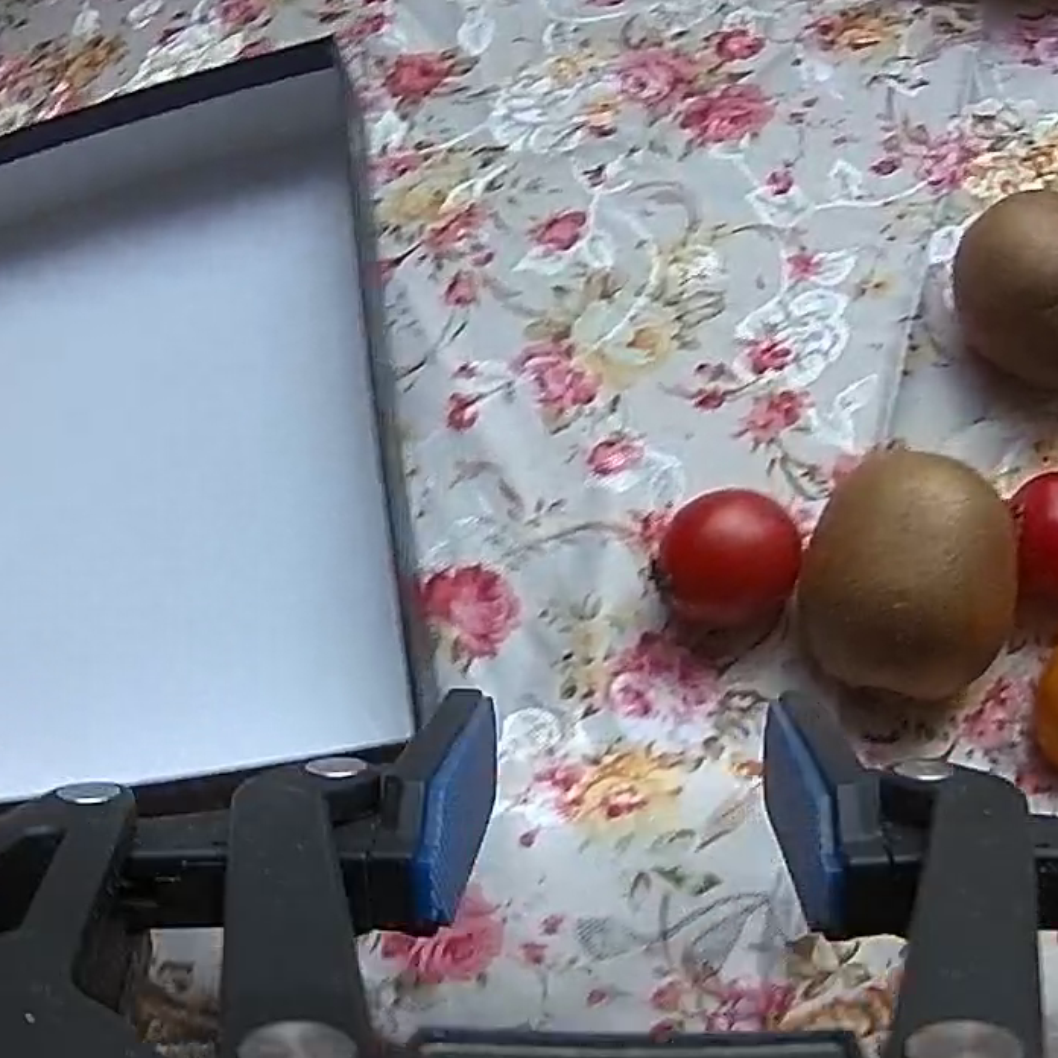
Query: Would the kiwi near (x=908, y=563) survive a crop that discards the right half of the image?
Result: no
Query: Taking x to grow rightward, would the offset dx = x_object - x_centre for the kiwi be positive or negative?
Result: positive
